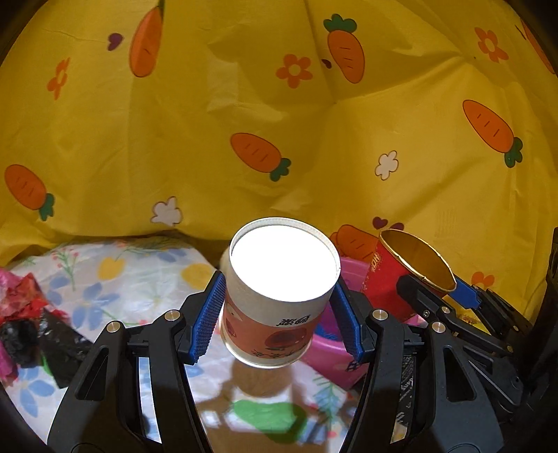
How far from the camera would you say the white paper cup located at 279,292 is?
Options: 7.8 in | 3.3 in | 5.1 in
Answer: 3.3 in
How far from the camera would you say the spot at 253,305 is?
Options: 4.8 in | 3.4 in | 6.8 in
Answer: 3.4 in
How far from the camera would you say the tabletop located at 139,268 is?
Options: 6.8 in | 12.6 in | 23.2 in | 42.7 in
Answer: 12.6 in
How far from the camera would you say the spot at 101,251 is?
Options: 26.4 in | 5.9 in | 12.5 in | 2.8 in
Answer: 12.5 in
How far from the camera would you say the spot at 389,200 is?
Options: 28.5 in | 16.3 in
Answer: 16.3 in
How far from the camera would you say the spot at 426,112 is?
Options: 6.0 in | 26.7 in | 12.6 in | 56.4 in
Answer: 12.6 in
